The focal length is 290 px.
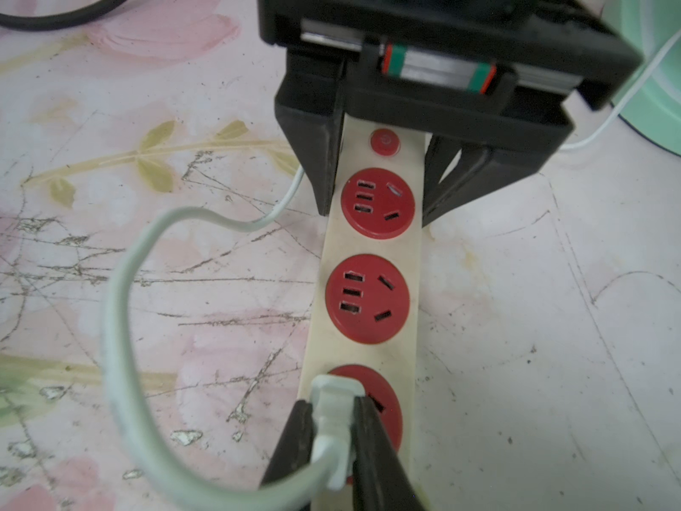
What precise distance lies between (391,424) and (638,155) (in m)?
0.267

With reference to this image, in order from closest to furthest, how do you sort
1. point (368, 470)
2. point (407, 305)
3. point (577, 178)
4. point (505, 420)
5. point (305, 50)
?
point (368, 470) → point (305, 50) → point (407, 305) → point (505, 420) → point (577, 178)

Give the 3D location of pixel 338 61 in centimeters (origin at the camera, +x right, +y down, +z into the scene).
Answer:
(-0.1, -5.8, 9.1)

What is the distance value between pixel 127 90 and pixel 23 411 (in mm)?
187

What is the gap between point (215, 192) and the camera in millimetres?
176

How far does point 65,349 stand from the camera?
0.447 feet

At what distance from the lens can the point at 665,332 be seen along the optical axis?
0.578 feet

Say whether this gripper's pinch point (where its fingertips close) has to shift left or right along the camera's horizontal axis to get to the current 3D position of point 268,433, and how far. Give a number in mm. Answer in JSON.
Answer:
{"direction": "left", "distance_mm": 31}

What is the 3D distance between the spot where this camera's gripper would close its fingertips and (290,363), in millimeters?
55

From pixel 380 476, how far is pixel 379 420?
0.018 meters

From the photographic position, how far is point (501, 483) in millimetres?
139

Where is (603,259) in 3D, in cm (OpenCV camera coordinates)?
(16.6, 0.2, 18.8)

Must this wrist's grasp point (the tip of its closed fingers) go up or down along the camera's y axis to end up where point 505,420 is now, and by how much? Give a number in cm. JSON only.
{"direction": "down", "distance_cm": 2.8}

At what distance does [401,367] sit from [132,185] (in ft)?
0.595

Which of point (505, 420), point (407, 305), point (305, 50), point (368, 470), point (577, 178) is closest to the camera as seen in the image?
point (368, 470)

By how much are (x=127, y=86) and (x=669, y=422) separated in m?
0.378

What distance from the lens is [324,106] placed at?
0.096 meters

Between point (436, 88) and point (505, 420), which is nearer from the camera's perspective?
point (436, 88)

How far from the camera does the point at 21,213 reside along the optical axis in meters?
0.156

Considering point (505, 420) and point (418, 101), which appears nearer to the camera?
point (418, 101)

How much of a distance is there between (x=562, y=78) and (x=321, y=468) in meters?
0.113

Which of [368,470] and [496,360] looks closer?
[368,470]

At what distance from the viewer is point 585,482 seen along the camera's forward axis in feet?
0.472

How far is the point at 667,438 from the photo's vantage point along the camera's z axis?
0.156 meters

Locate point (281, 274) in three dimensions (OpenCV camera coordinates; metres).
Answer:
(-0.033, 0.010, 0.161)

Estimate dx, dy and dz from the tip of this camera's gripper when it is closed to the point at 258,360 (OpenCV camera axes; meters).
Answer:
(-0.039, 0.000, 0.049)

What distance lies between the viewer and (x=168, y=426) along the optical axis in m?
0.131
